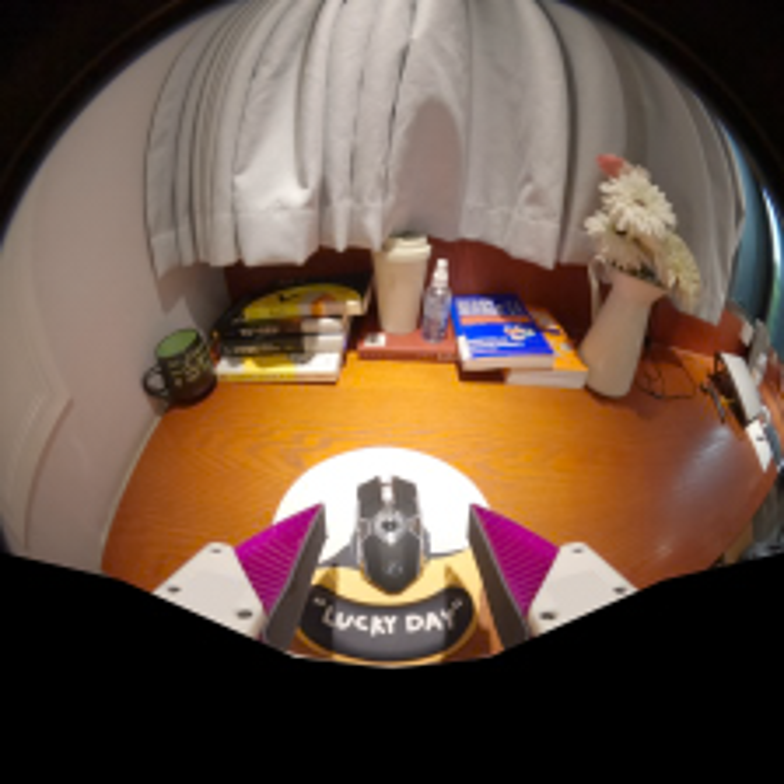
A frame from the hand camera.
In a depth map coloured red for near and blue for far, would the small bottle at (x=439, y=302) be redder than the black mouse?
no

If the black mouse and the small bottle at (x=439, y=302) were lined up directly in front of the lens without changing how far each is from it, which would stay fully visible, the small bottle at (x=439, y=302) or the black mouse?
the black mouse

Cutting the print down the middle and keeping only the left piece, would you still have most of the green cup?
yes

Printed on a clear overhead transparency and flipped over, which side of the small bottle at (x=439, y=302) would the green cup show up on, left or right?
right

